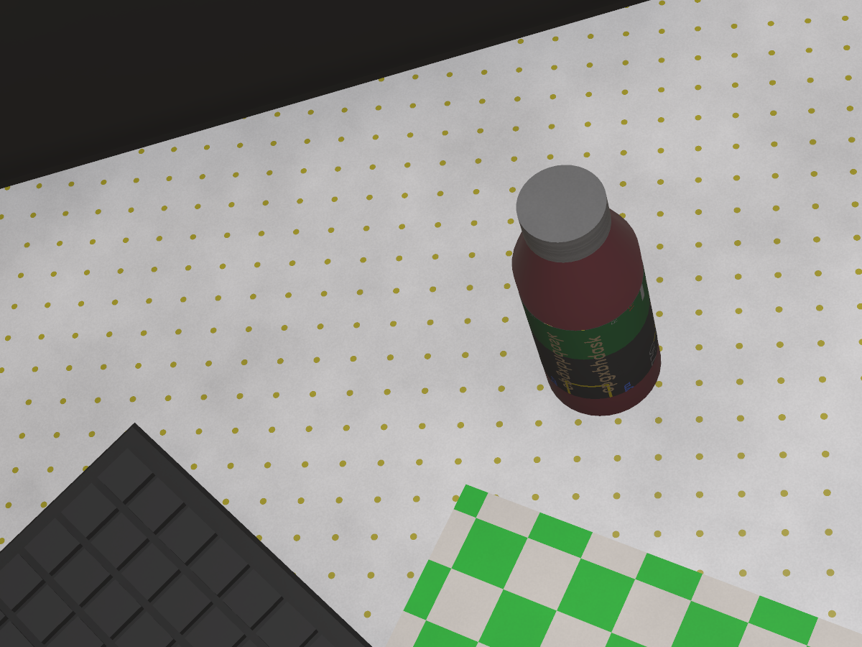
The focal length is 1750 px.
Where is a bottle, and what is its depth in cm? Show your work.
Location: (585, 293)
Edges: (523, 305), (644, 275)
Size in the image = √((644 − 523)² + (305 − 275)²) = 125 px
Actual size ≈ 4.3 cm
Distance from the camera = focal length × actual size / size in the image = 1750 × 4.3 / 125 = 60.2 cm
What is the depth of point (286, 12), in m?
0.660
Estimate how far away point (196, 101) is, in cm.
73.0
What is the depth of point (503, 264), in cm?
70.3
